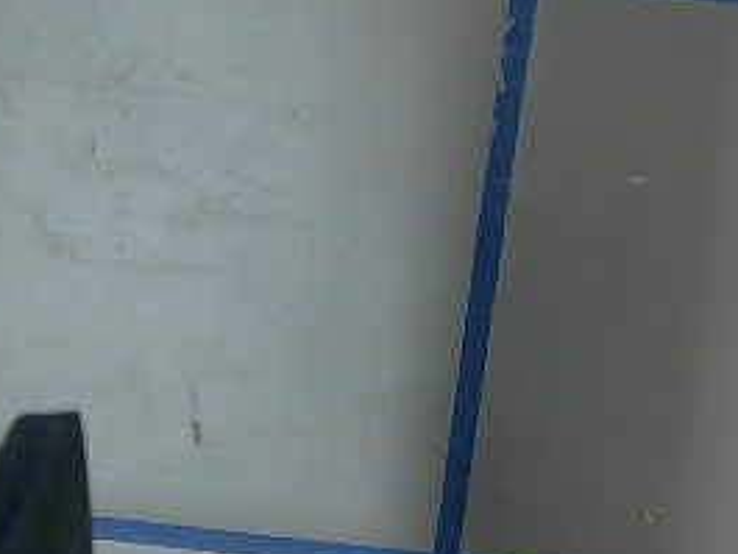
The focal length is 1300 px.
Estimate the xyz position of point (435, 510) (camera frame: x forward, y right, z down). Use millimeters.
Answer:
(518, 26, 90)

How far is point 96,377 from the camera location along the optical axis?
50.4 cm

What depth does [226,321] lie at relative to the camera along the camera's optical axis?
19.52 inches

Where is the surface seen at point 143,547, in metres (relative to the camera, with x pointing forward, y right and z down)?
(0.526, -0.088, 0.104)

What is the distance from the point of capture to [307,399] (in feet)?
1.656

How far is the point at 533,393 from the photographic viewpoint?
1.646 ft

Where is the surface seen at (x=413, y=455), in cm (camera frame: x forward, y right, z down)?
(51.1, 1.7, 6.8)

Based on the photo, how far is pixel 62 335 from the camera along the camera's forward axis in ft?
1.637

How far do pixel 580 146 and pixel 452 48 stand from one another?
59mm

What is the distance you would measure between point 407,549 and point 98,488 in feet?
0.401

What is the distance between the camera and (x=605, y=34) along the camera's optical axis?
45.8cm

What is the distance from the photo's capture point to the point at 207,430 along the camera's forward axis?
20.06 inches

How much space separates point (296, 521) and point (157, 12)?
0.204m

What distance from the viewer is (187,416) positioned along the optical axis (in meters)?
0.508

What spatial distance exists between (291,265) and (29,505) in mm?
364

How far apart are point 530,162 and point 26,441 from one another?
0.354 meters

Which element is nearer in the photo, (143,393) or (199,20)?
(199,20)

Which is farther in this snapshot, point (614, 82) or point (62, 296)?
point (62, 296)

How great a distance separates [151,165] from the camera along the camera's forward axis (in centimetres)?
47.8

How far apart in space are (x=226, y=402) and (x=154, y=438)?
0.105ft

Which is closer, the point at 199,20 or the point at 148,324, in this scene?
the point at 199,20
